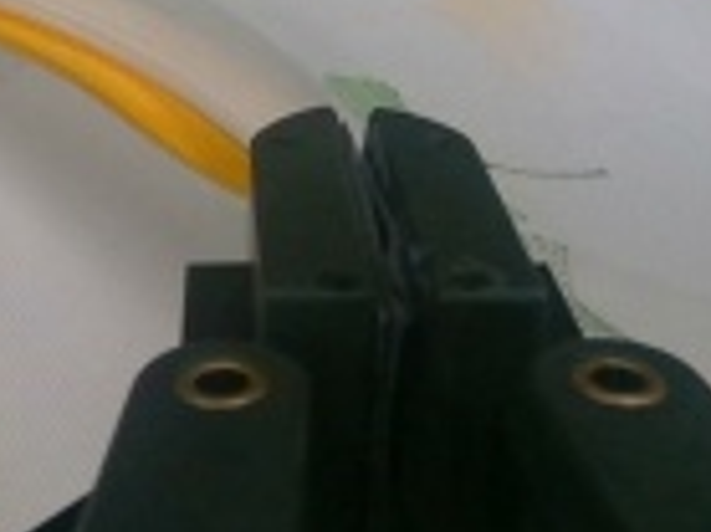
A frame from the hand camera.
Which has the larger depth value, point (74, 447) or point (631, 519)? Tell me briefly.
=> Point (74, 447) is further away.
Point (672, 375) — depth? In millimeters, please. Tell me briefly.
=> 74 millimetres or so.
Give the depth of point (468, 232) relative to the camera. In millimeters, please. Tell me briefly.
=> Estimated at 88 millimetres.
